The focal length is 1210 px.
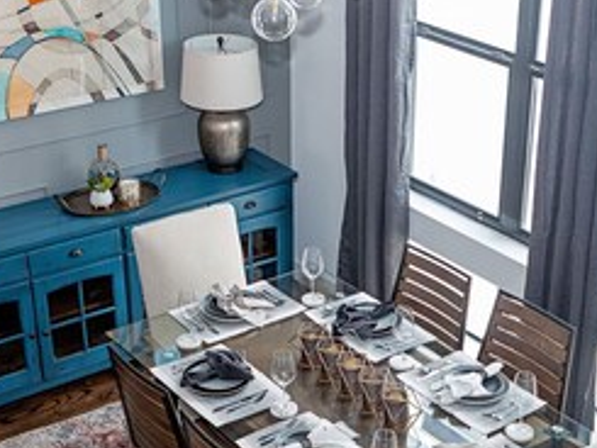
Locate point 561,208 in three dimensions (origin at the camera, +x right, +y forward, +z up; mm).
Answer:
(1112, 5091, 66)

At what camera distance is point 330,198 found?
6771 millimetres

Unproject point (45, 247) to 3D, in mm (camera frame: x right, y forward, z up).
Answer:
(-1206, 5855, -115)

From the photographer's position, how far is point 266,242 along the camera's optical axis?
266 inches

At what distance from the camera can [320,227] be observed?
6884mm

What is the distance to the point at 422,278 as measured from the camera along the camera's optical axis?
18.0 ft

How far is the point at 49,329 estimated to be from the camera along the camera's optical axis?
6.00m

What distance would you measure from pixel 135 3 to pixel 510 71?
1.97 metres

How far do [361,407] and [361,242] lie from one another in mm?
1946

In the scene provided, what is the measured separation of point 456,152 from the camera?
614cm

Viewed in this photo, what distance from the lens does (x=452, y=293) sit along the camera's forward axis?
5.34 metres

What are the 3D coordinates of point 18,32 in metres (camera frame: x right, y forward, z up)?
(-1.34, 5.99, 0.91)

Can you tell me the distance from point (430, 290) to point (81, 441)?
1841 millimetres

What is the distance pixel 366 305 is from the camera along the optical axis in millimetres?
5187

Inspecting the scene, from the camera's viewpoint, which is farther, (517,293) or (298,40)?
(298,40)

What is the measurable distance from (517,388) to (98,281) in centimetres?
248

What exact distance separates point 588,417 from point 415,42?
1.94 metres

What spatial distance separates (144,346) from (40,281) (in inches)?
43.1

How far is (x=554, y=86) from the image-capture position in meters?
4.99
